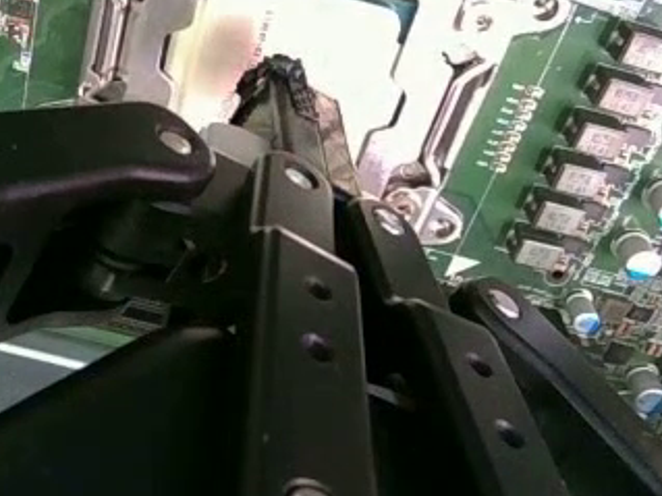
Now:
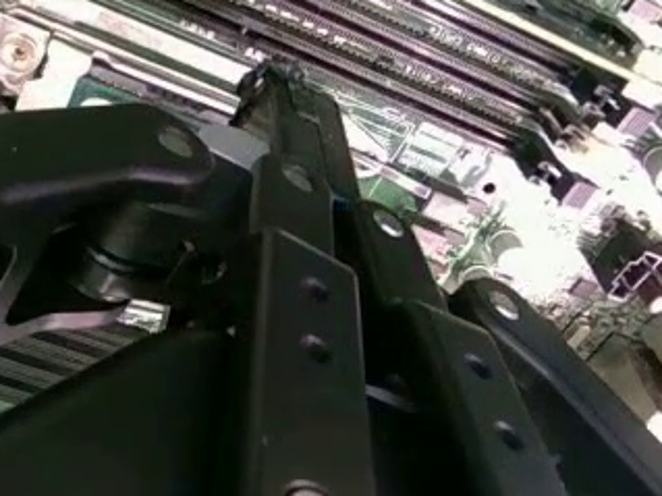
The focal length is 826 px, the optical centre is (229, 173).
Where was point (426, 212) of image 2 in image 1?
[625, 60]
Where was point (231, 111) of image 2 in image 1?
out of view
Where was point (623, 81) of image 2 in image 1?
out of view
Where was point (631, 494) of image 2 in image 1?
on the gripper
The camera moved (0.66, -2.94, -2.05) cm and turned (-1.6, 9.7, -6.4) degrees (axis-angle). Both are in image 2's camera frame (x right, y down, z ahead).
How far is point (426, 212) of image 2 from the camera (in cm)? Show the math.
Match in image 1: (625, 60)
Lens distortion: small
Without the rotation = (625, 60) rotated by (1.6, -9.7, 6.4) degrees = (476, 79)
Parallax in y = 79 - 212 = -133 px
Pixels from centre = 79 - 173 = -94 px
Depth = (focal length * move down - pixels from centre * move ahead) / parallax = (826 * (-2.94) - (-94) * (-2.05)) / (-133) = (-2428.44 - 192.7) / (-133) = -2621.14 / (-133) = 19.7 cm
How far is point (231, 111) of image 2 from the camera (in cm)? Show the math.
Match in image 1: out of view, so can't triangulate
Depth ≈ 18.1 cm
